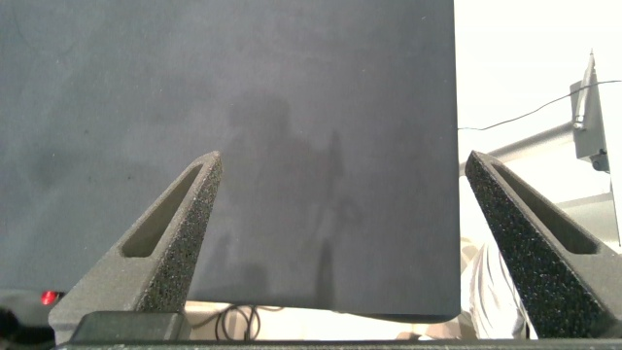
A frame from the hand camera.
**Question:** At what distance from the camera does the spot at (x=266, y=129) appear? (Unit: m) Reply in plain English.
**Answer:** Looking through the camera, the spot at (x=266, y=129) is about 0.344 meters away.

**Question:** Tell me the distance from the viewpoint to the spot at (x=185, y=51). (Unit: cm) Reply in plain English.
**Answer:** The distance between the lens and the spot at (x=185, y=51) is 33.9 centimeters.

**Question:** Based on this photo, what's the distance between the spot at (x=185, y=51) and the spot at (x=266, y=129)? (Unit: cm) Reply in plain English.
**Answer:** Measured in 3D, the distance from the spot at (x=185, y=51) to the spot at (x=266, y=129) is 12.2 centimeters.

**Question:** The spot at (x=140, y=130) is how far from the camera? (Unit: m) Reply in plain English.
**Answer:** The estimated depth of the spot at (x=140, y=130) from the camera is 0.310 meters.

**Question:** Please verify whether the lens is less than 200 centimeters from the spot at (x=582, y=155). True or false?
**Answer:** true

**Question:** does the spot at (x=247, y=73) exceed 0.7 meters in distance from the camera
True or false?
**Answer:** false

